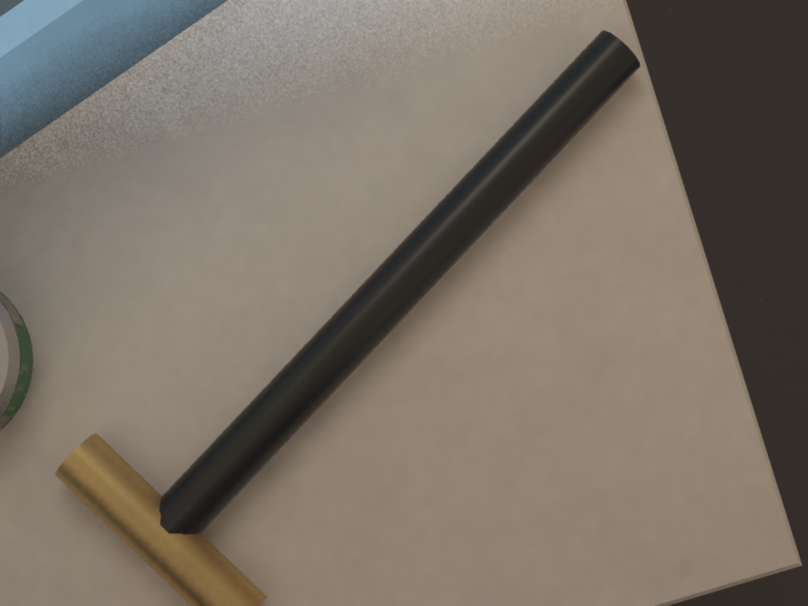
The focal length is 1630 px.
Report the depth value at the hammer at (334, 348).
0.748 m
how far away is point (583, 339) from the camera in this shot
0.773 m
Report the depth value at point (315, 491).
0.768 m
